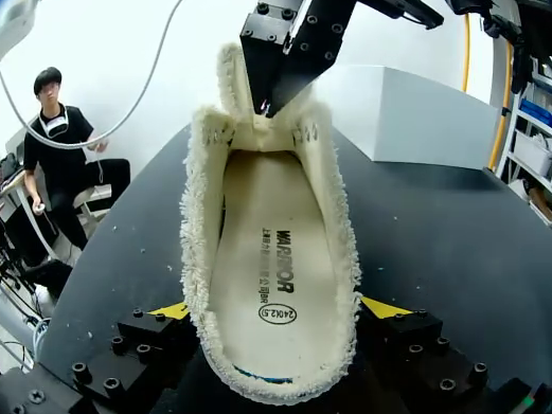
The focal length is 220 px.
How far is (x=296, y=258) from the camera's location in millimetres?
117

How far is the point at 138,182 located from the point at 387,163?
14.31 inches

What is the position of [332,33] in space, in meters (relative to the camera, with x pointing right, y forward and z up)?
(0.026, 0.084, 0.087)

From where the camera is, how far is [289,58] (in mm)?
88

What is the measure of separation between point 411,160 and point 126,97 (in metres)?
1.746

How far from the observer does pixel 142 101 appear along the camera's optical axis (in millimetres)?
1255

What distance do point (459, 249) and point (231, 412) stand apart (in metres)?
0.217

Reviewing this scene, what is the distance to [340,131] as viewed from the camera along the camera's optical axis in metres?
0.418

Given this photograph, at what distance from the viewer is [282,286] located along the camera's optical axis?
4.11 inches

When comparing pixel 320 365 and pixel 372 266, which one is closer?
pixel 320 365

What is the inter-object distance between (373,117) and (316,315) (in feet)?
0.943

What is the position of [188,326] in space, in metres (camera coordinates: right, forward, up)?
(-0.037, 0.078, -0.049)

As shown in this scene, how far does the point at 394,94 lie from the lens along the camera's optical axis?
247 millimetres

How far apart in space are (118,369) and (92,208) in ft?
7.377

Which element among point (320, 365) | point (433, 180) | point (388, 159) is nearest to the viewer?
point (320, 365)

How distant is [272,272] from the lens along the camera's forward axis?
111mm

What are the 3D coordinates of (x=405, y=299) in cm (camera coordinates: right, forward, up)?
(8.6, 12.2, -6.0)

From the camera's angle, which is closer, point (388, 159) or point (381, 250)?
point (381, 250)

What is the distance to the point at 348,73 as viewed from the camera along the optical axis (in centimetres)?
33.6

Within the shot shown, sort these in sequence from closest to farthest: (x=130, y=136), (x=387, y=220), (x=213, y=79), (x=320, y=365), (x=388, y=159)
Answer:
(x=320, y=365) < (x=387, y=220) < (x=388, y=159) < (x=213, y=79) < (x=130, y=136)

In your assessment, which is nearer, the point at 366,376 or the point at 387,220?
the point at 366,376

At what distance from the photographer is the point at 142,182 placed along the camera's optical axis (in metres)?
0.275

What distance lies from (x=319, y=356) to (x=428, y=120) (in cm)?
34.8
